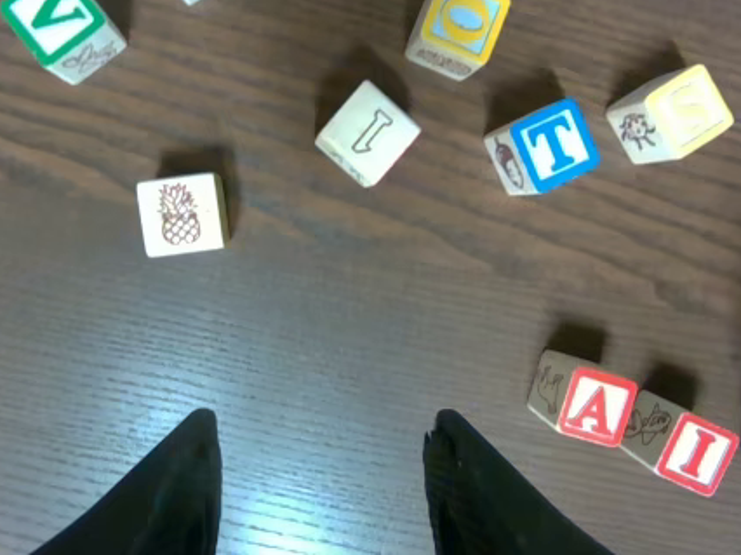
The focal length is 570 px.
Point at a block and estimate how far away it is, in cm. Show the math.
Location: (65, 30)
Endpoints: (30, 51), (94, 0)
Apparent size = sqrt((94 - 30)^2 + (51 - 0)^2) = 82 px
Real size: about 3.1 cm
Distance = focal length * real size / apparent size = 570 * 3.1 / 82 = 21.5 cm
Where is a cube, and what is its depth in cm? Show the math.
Location: (371, 131)
Endpoints: (341, 165), (394, 105)
Apparent size = sqrt((394 - 341)^2 + (165 - 105)^2) = 80 px
Real size: about 3.2 cm
Distance = focal length * real size / apparent size = 570 * 3.2 / 80 = 22.8 cm
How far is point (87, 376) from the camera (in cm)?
25.2
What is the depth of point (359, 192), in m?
0.255
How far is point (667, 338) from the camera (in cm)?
26.9
